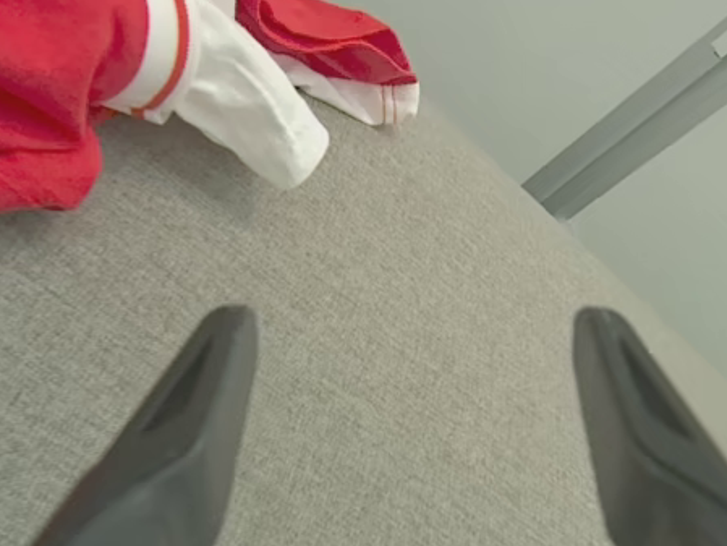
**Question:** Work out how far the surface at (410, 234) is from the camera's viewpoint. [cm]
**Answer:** Approximately 33.4 cm.

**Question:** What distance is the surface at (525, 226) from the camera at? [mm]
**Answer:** I'd estimate 430 mm.

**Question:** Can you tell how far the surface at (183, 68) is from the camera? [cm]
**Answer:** 21.0 cm.

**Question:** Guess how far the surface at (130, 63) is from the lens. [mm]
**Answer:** Somewhere near 197 mm.

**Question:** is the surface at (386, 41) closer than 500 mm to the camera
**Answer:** yep

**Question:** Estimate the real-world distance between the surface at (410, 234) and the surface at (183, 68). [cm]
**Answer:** The distance is about 14.5 cm.

